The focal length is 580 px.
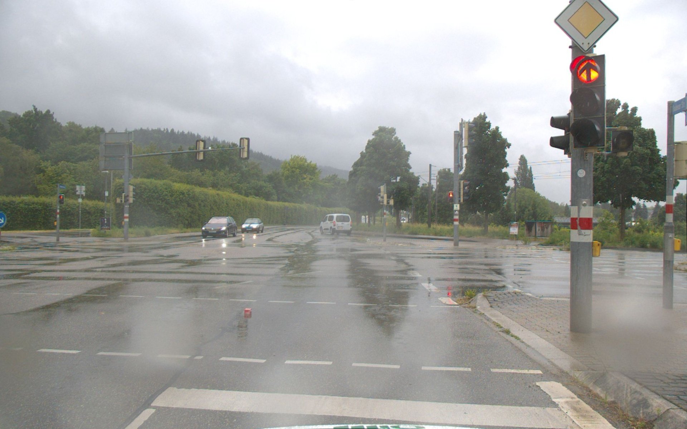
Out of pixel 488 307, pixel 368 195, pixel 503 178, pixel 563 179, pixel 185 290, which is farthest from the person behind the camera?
pixel 368 195

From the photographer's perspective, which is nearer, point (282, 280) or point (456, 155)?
point (282, 280)

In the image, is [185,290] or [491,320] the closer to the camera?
[491,320]

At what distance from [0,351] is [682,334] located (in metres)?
8.24

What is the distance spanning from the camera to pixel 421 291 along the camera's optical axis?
1166 cm

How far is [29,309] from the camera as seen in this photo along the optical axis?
29.8ft

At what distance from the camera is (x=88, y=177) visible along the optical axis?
79528 millimetres

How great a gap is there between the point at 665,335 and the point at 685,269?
40.0 ft

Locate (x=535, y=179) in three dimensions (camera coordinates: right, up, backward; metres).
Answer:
(2.52, 0.41, -7.82)

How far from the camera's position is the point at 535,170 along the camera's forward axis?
25.5ft

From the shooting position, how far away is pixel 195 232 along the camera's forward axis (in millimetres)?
48996

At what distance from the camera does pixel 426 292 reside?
11.3 metres

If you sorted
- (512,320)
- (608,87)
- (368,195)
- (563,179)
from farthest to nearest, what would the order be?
(368,195)
(512,320)
(563,179)
(608,87)

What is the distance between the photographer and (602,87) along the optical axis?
7334 millimetres

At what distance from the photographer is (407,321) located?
27.2 feet

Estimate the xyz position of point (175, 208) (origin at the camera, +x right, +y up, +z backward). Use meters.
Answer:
(-15.35, 0.23, -50.93)

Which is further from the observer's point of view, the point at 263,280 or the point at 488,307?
the point at 263,280

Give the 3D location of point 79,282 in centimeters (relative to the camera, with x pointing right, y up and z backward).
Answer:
(-594, -151, -1272)

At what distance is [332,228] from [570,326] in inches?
1693

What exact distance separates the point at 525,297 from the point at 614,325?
2.53m

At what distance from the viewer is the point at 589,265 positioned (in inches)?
740

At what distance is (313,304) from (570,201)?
173 inches

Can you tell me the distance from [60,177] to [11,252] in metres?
58.3
